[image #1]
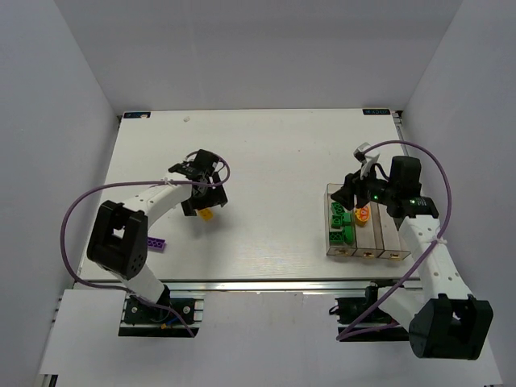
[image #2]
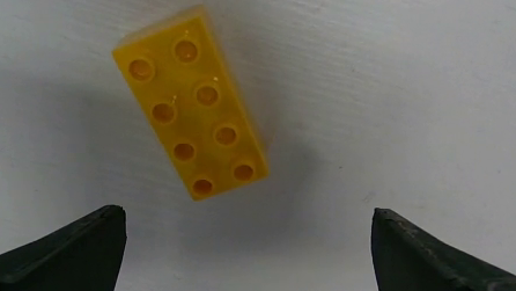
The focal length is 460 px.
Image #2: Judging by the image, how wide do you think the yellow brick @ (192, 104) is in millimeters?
32 millimeters
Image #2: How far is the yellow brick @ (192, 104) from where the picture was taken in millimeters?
156 millimeters
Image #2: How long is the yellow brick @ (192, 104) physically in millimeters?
64 millimeters
